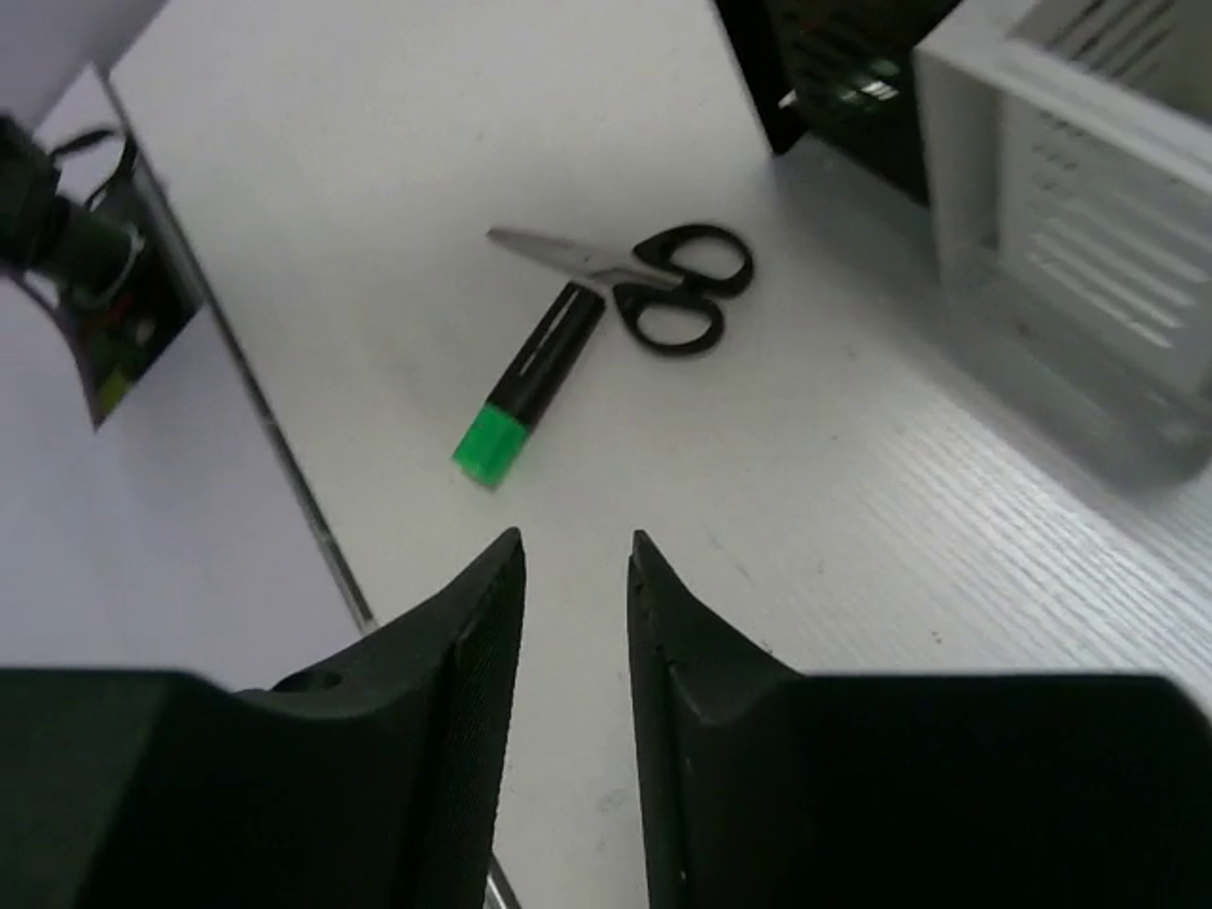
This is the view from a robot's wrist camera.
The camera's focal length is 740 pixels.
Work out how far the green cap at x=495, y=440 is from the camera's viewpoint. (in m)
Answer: 0.349
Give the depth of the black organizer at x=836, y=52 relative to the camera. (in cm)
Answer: 25.1
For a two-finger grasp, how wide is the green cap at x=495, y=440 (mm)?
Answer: 24
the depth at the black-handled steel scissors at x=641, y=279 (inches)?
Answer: 13.8
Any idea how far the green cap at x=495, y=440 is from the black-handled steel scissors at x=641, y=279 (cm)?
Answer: 10.2
